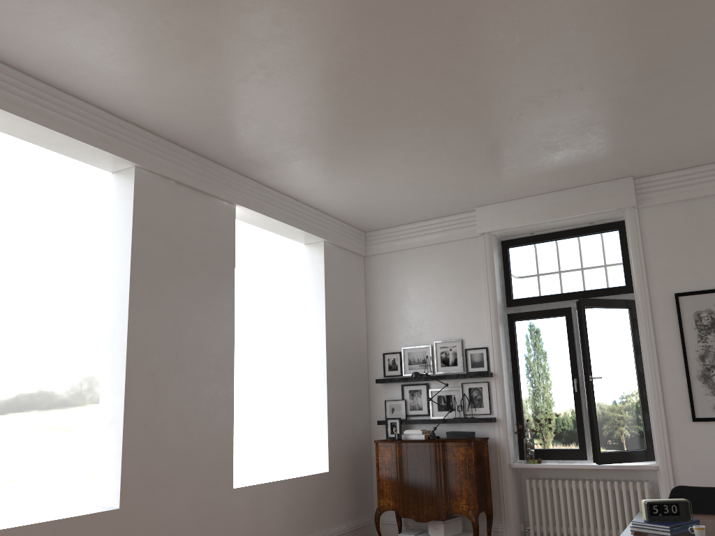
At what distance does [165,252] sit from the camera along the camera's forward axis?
5.44m

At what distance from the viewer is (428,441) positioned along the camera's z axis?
6.93m

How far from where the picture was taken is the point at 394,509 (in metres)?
7.07

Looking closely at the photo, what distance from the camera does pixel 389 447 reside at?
7.23m

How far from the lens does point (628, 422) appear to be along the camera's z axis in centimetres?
663

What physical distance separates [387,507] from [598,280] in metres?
3.59

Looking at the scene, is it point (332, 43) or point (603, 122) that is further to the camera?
point (603, 122)

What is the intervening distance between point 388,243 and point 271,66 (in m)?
4.18

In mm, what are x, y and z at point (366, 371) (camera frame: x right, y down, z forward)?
(116, 1198, 8224)

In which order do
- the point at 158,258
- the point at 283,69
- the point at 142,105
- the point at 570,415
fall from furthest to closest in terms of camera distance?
1. the point at 570,415
2. the point at 158,258
3. the point at 142,105
4. the point at 283,69

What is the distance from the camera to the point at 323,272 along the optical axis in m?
7.66

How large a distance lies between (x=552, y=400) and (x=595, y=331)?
3.45 feet

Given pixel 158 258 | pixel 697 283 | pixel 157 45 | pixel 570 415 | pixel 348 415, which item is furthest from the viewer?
pixel 348 415

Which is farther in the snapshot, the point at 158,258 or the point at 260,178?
the point at 260,178

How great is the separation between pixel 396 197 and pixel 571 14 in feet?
11.5

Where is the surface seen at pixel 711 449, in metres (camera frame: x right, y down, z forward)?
(3.52, 1.67, 6.16)

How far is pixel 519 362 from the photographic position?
7545 millimetres

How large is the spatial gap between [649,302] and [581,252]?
1.05 m

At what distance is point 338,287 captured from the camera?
7.89 m

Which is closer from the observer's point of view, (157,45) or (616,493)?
(157,45)

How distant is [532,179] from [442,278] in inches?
69.8

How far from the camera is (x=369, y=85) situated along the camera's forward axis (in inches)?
188

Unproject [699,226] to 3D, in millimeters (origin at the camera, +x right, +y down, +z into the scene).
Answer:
(3610, -582, 6539)
